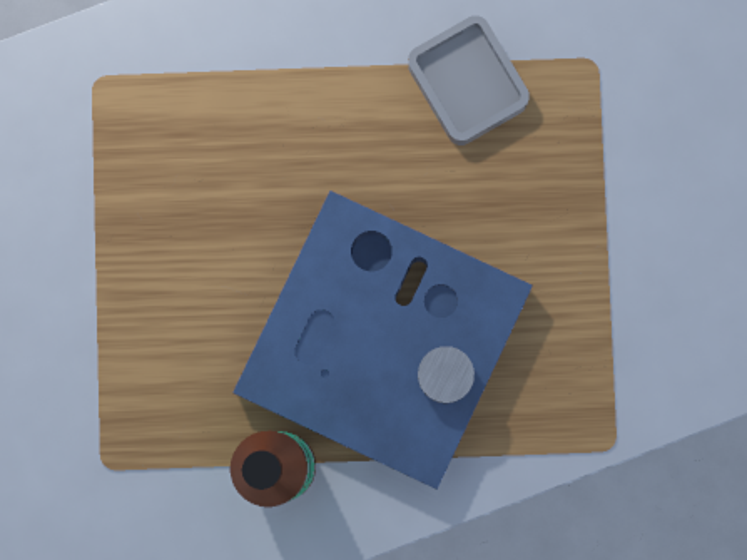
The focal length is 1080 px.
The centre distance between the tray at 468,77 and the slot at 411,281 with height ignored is 7.5 inches.
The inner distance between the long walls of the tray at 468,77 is 2.6 inches.
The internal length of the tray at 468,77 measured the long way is 3.2 inches.
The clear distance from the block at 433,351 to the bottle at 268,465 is 0.4 inches.
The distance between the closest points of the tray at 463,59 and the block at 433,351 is 3.6 inches.
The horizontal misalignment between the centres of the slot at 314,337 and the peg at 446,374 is 4.7 inches.
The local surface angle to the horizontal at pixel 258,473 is 0 deg.
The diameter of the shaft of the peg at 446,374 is 1.9 inches.
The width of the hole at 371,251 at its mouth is 1.4 inches.
